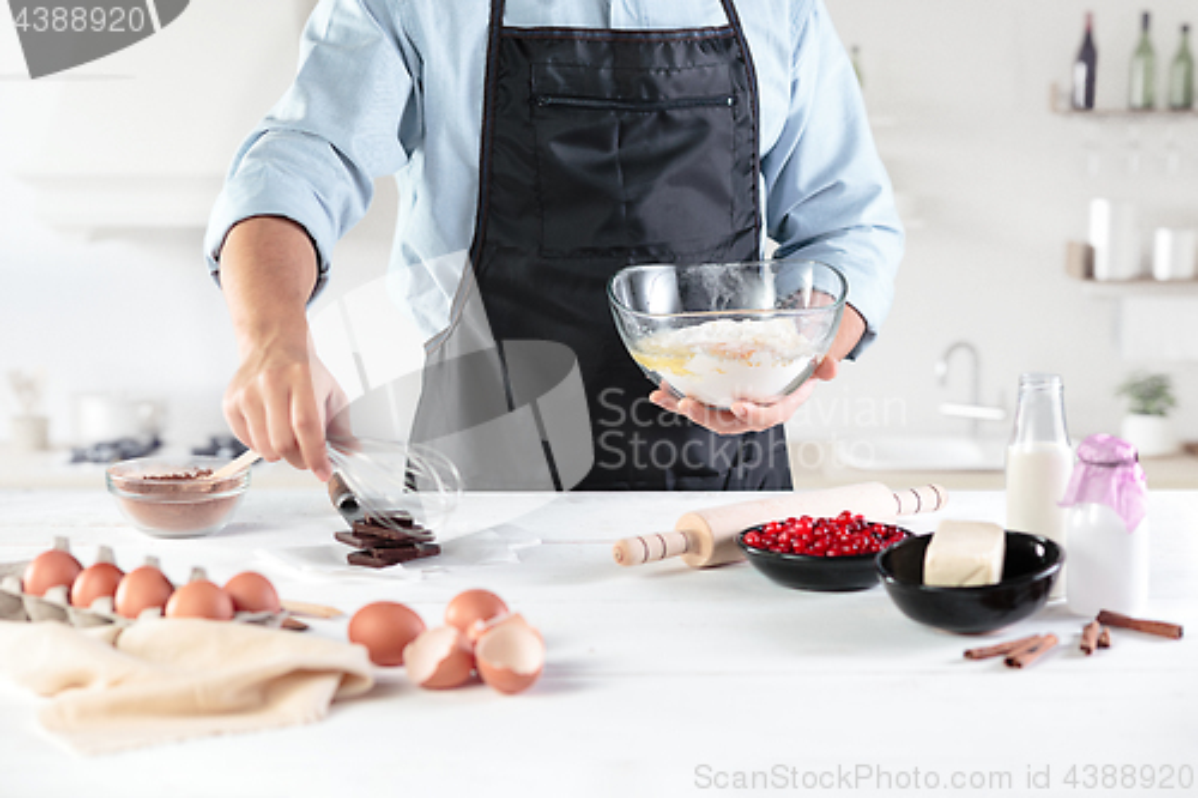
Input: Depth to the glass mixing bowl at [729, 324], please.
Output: 1.58 m
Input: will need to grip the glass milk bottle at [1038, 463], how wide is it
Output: 0.06 m
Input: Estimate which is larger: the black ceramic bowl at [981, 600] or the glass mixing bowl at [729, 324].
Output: the glass mixing bowl
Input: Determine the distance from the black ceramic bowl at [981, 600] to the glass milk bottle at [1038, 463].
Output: 0.20 m
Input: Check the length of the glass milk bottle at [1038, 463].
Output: 0.19 m
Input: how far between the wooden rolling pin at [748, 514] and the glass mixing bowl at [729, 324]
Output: 0.18 m
